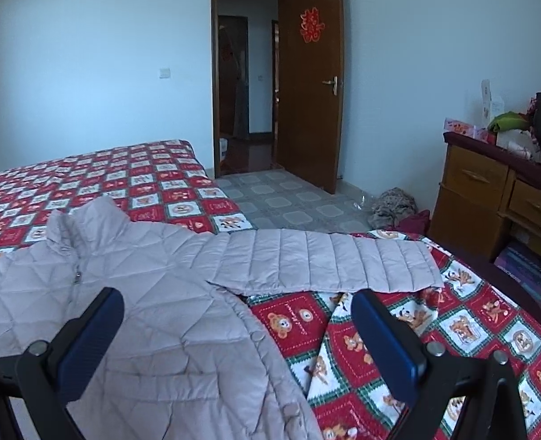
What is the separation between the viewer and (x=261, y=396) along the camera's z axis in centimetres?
20.1

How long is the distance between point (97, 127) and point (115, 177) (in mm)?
1483

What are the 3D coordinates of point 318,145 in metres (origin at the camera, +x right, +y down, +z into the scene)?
(0.438, -0.654, 2.333)

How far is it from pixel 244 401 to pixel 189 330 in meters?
0.113

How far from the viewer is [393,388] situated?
0.074 m

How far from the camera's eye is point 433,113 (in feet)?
4.437

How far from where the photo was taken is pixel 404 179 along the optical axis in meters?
1.694

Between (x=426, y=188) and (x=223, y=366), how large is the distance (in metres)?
1.716

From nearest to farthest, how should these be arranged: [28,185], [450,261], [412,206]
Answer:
[450,261], [28,185], [412,206]

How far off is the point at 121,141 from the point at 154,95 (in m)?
0.490

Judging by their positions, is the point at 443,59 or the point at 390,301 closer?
the point at 390,301

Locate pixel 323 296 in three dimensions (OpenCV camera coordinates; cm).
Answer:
(7.4, 10.4, 35.8)

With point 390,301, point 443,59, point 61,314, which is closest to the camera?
point 61,314

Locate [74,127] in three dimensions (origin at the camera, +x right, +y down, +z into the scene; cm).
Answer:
(-161.1, -77.2, 174.2)

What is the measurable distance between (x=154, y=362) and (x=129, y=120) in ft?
7.423

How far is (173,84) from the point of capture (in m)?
2.019

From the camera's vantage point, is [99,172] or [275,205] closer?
[99,172]

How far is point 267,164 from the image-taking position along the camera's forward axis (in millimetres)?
3081

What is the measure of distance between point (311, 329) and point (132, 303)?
0.769 ft

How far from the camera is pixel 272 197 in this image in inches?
88.05

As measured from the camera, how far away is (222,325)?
285 millimetres

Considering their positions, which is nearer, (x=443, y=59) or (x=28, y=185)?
(x=28, y=185)

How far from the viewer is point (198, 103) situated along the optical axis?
219.8 cm
